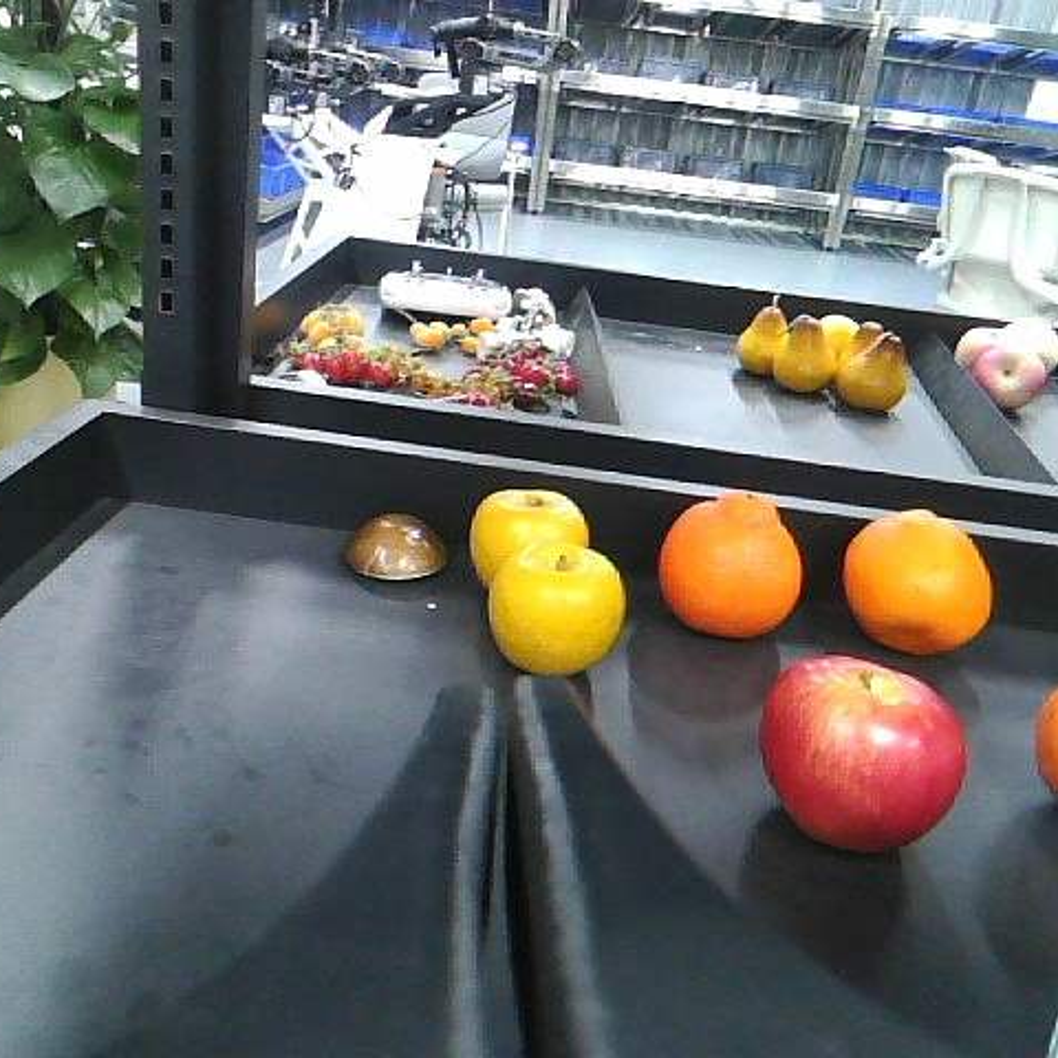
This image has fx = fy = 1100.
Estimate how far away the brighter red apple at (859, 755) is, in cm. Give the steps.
True size ~ 9.2 cm
Endpoints: (830, 845), (888, 669)
Size in pixels = sqrt((888 - 830)**2 + (845 - 669)**2) = 185 px
Distance = focal length * true size / size in pixels = 1100 * 9.2 / 185 = 54.7 cm
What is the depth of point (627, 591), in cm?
81.2
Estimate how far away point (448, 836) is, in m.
0.085
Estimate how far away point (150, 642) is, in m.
0.674
